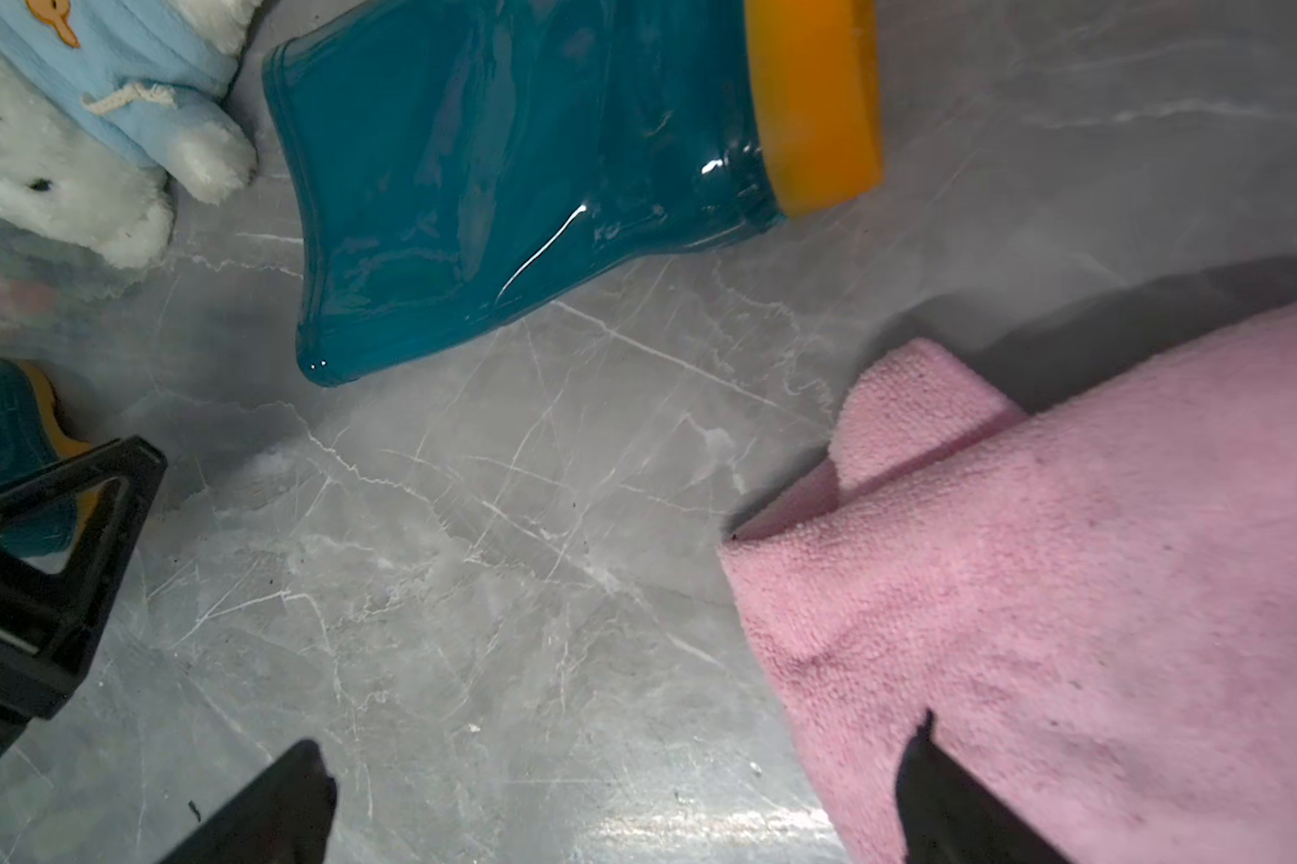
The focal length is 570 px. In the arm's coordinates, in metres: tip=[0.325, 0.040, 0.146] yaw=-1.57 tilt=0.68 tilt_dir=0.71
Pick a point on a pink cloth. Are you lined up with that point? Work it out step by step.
Pink cloth: at (1101, 576)
Going straight down, the gripper lands at: (747, 615)
Gap right in the image ≈ 0.094 m
Gap up in the image ≈ 0.022 m
Image right, in the arm's axes = (cos(yaw), sin(yaw)) = (cos(-1.57), sin(-1.57)) = (0.001, -1.000)
Image up, in the arm's axes = (-sin(yaw), cos(yaw)) = (1.000, 0.001)
Move = gap right * image right + gap up * image up = 0.094 * (0.001, -1.000) + 0.022 * (1.000, 0.001) = (0.022, -0.094) m
Target = tip + move = (0.325, 0.040) + (0.022, -0.094) = (0.347, -0.054) m
Length of the move = sqrt(0.022^2 + (-0.094)^2) = 0.097 m
Lined up (within 0.02 m)? 0.097 >= 0.02, so no
